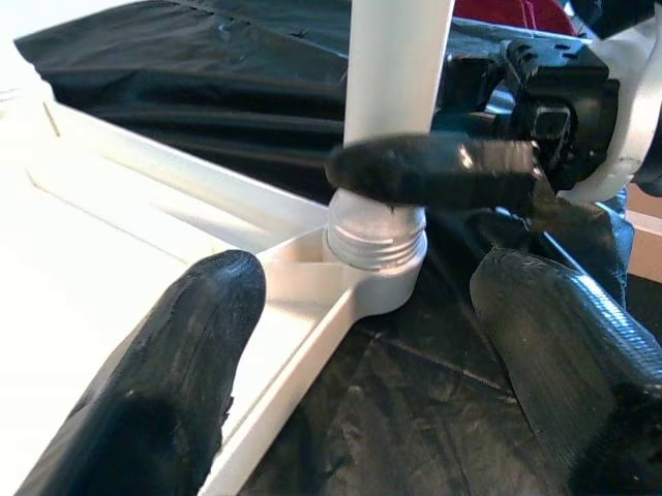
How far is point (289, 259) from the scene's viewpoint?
203mm

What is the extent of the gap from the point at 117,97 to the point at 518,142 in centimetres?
33.5

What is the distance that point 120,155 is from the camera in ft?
0.923

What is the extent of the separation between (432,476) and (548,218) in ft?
0.370

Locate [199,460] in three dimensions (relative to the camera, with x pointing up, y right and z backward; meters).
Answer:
(-0.034, -0.022, -0.065)

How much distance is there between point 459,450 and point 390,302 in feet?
0.234

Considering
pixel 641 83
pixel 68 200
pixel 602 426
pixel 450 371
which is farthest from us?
pixel 68 200

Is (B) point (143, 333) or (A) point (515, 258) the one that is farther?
(A) point (515, 258)

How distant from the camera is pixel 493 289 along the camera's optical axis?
0.299 feet

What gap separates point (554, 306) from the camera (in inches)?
2.80

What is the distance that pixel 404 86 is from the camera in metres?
0.151

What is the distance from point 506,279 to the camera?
8.7cm

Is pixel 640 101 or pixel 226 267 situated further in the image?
pixel 640 101

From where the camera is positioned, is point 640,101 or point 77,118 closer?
point 640,101

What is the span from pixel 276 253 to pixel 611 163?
0.453ft

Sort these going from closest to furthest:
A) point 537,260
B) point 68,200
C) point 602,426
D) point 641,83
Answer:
point 602,426 → point 537,260 → point 641,83 → point 68,200

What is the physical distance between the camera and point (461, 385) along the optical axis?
191mm

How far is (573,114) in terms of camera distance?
0.495 feet

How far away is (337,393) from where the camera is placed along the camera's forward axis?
0.190 m

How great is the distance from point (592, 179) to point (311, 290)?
0.128 m

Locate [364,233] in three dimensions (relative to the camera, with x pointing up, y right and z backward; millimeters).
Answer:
(5, 11, -185)

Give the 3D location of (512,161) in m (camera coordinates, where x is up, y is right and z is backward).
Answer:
(0.029, 0.060, -0.147)

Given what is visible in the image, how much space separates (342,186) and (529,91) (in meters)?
0.077
